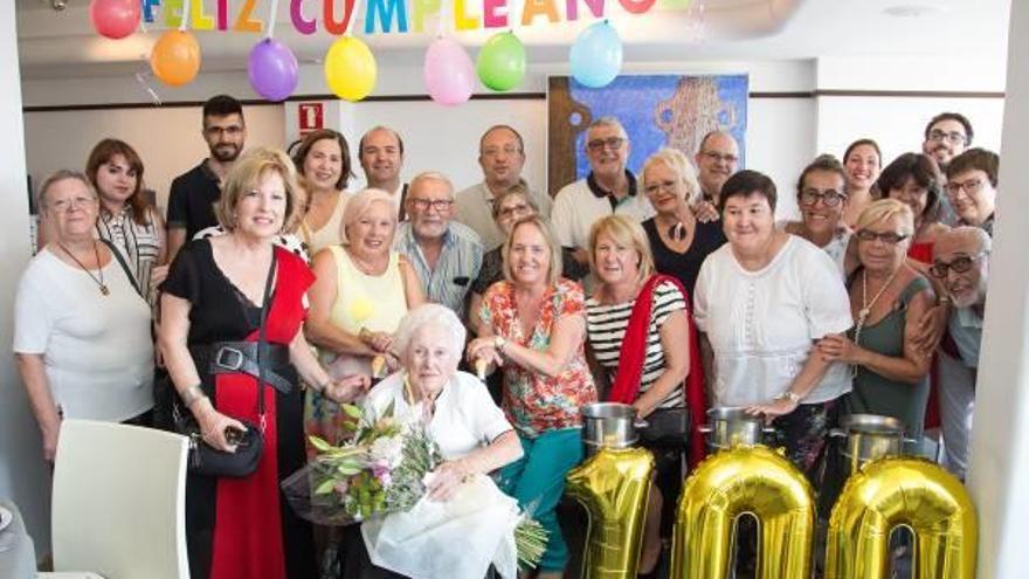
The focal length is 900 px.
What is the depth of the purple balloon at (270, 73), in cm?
384.2
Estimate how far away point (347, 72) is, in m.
3.654
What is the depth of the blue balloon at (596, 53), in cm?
369.9
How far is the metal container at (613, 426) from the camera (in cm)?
253.1
